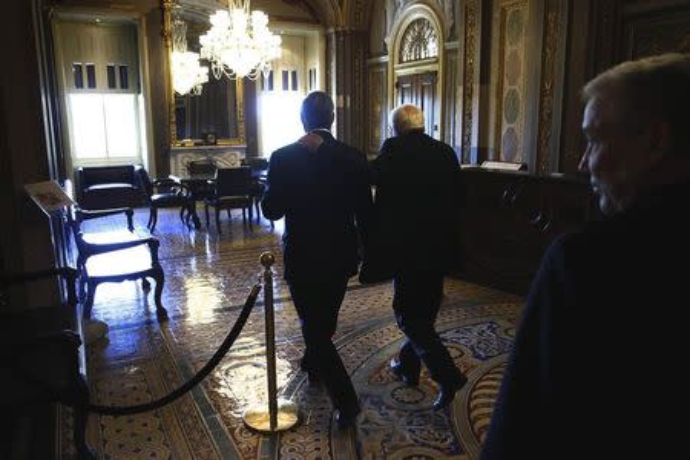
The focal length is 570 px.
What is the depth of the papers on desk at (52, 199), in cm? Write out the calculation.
Opposite edges: (24, 186), (73, 205)
True size ≈ 29.4 cm
Size in the image = √((73 - 24)² + (205 - 186)²) = 53 px
Depth = focal length · true size / size in the image = 570 · 29.4 / 53 = 316.2 cm
